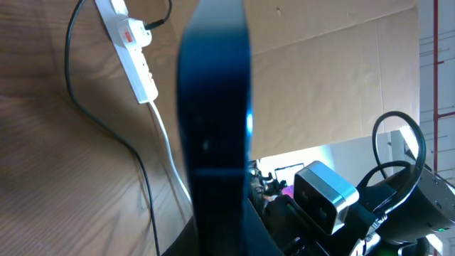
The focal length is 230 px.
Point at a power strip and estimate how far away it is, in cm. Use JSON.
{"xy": [129, 34], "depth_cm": 39.3}
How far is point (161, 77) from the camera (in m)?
0.609
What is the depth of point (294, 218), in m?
0.214
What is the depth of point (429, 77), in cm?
309.1
